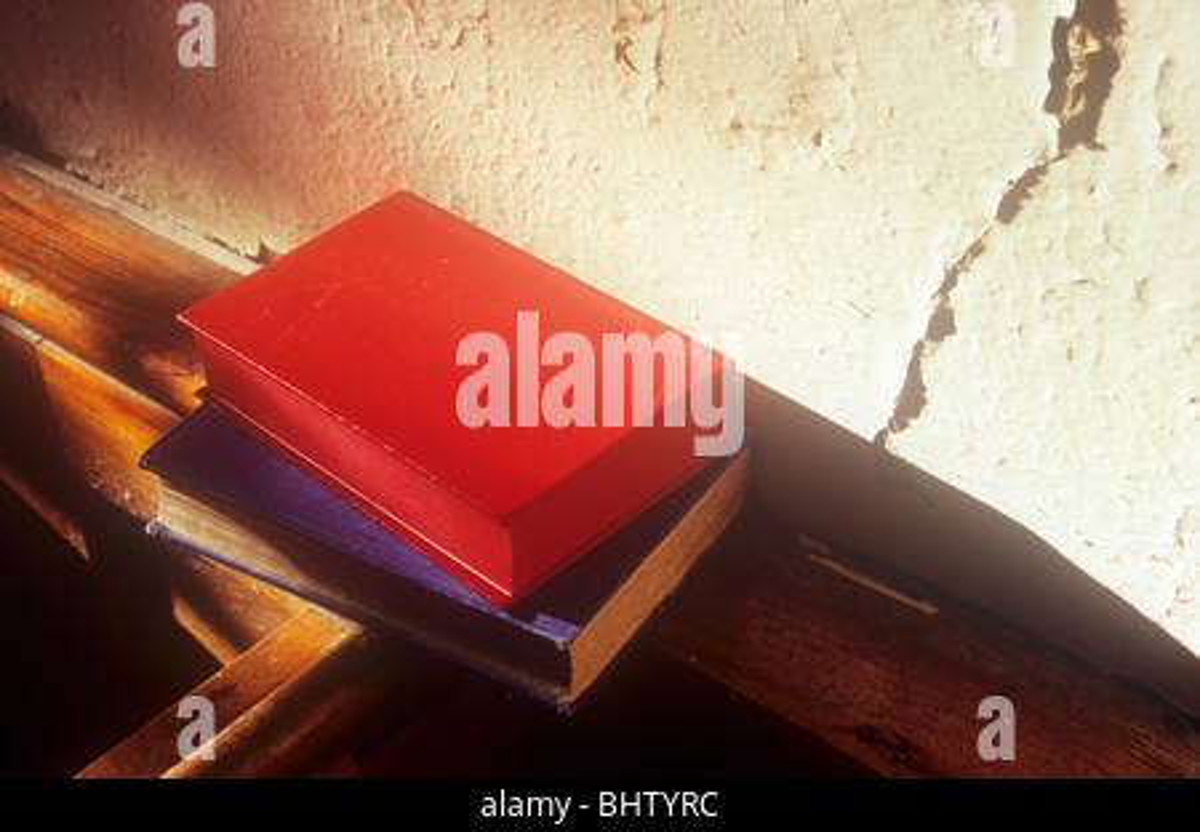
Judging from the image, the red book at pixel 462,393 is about 20.7 cm long.
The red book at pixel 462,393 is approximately 11.5 cm in width.
